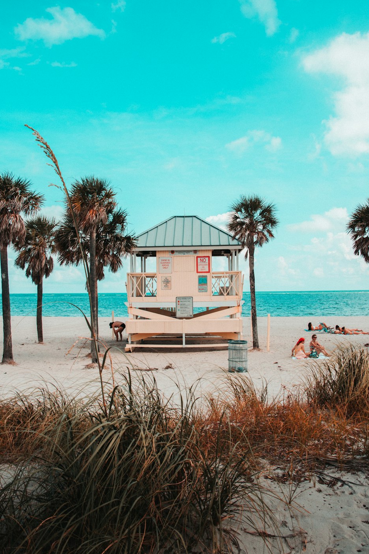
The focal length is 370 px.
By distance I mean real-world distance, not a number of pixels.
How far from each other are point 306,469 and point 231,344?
311 inches

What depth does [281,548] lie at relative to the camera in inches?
118

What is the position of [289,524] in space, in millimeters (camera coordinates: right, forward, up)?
(917, 3298, -2153)

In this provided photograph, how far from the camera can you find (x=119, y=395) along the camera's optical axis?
11.1 feet

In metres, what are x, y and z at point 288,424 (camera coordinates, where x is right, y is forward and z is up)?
(1.38, 4.99, -1.94)

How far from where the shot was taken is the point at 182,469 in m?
3.24

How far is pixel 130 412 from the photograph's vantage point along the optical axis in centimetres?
325

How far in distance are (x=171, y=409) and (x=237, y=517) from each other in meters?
1.07

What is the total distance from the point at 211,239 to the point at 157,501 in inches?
662

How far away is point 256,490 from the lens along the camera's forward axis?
11.8ft

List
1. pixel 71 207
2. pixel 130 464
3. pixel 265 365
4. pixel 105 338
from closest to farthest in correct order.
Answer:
pixel 71 207 < pixel 130 464 < pixel 265 365 < pixel 105 338

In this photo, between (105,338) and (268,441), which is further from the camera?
(105,338)

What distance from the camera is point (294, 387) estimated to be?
8.57 meters

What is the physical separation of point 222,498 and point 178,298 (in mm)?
15617

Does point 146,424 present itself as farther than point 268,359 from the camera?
No

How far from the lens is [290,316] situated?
60.0 m

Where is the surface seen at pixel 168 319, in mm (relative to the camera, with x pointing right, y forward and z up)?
(-788, 18716, -2116)

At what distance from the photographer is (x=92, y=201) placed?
662 inches

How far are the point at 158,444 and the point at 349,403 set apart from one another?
4.11 meters

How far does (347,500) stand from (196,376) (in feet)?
26.2

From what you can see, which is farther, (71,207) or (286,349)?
(286,349)

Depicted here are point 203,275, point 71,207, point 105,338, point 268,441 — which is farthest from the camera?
point 105,338

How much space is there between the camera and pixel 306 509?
3.50 meters
